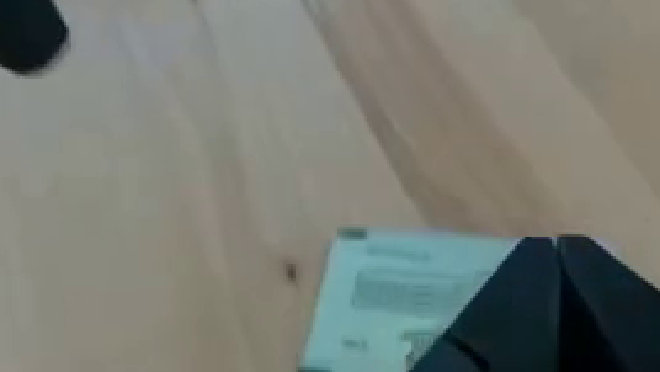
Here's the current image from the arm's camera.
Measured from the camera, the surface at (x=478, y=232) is 0.170 m away.
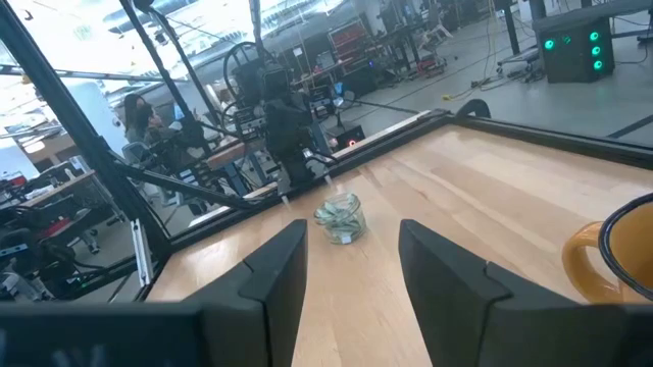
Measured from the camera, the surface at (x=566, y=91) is 2.777 m away.
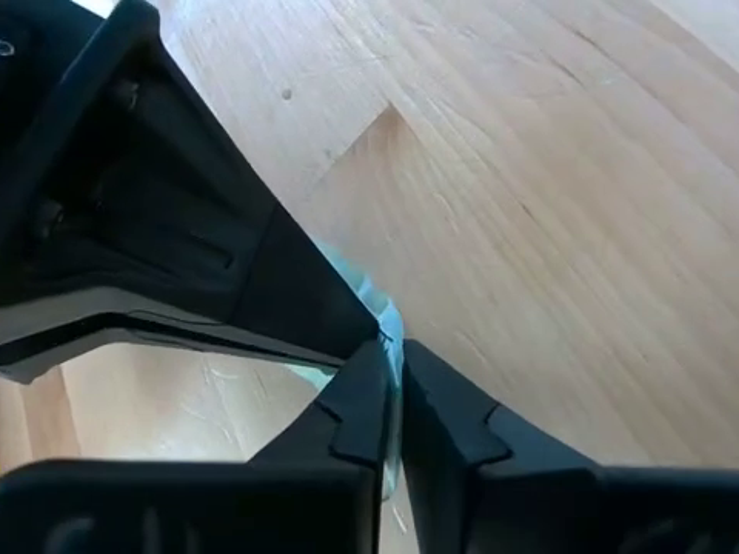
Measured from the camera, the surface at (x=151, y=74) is 0.089 m away.
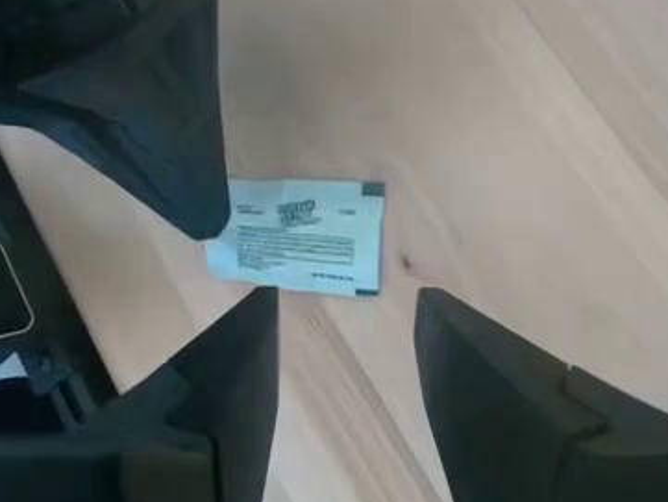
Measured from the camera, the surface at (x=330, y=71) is 0.173 m away.
